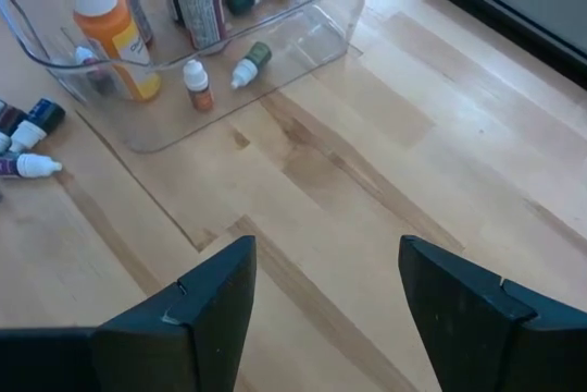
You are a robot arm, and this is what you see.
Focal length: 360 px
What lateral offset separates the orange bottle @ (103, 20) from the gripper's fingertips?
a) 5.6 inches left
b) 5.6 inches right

a

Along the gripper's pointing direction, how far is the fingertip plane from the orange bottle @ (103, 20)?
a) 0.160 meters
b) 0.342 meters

a

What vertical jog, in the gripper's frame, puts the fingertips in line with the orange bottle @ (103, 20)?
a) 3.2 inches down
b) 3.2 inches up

b

